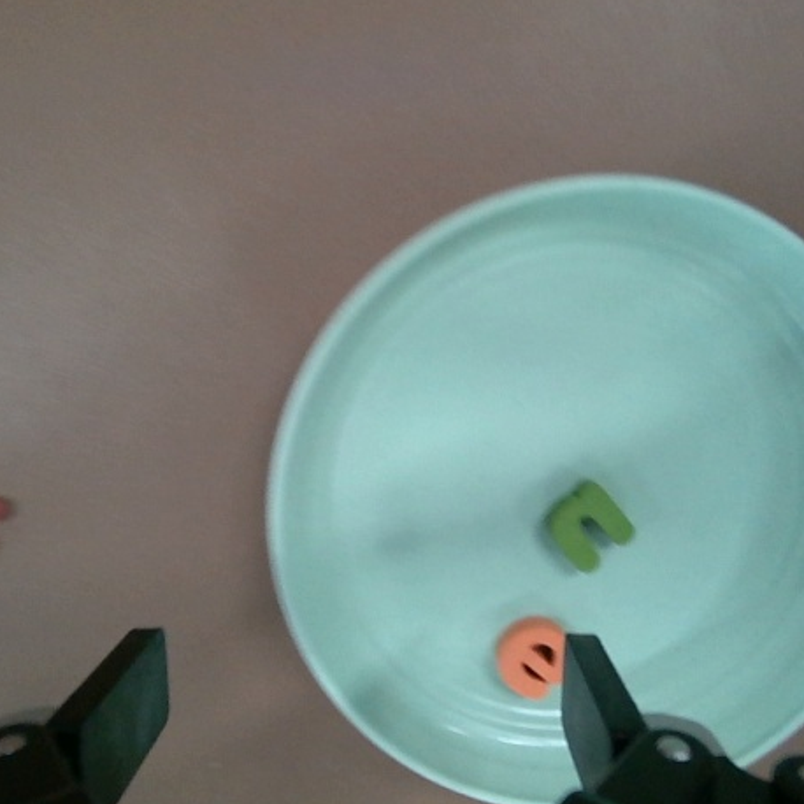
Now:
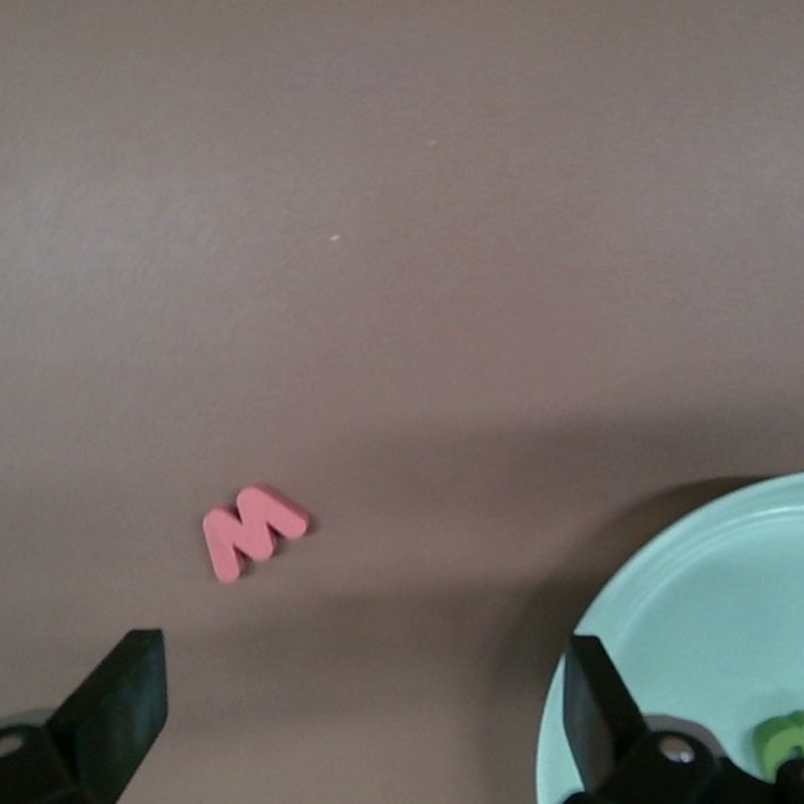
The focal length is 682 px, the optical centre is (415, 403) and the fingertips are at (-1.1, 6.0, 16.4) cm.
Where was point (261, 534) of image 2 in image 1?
out of view
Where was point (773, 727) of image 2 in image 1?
[556, 508]
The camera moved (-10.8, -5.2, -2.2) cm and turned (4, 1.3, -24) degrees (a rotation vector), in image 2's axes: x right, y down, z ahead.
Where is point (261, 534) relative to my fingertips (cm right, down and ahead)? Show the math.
In image 1: out of view, so can't triangulate
Depth by eye ≈ 23.0 cm
Right of the camera = (x − centre x) × depth ÷ focal length = (261 − 415) × 23.0 ÷ 682 = -5.2 cm
Down from the camera = (y − centre y) × depth ÷ focal length = (534 − 403) × 23.0 ÷ 682 = 4.4 cm
From the fingertips = (right, down, depth) − fingertips = (-5.2, 4.4, 23.0) − (-1.1, 6.0, 16.4) = (-4.1, -1.6, 6.6) cm
Is that point where the fingertips would close? no
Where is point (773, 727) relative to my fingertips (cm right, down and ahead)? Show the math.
In image 1: (556, 508)
Lens distortion: small
Corrected for the turn = (556, 508) rotated by (-4, -1.3, 24) degrees = (477, 602)
Shift in x = 477 − 773 = -296 px
Pixels from centre = 477 − 415 = 62 px
Depth = (focal length × move right − pixels from centre × move ahead) ÷ shift = (682 × (-10.8) − 62 × (-2.2)) ÷ (-296) = (-7365.6 − (-136.4)) ÷ (-296) = -7229.2 ÷ (-296) = 24.4 cm
Right of the camera ≈ 13.0 cm
Down from the camera ≈ 11.8 cm
From the fingertips = (right, down, depth) − fingertips = (13.0, 11.8, 24.4) − (-1.1, 6.0, 16.4) = (14.1, 5.8, 8.0) cm
Is that point where the fingertips would close? no
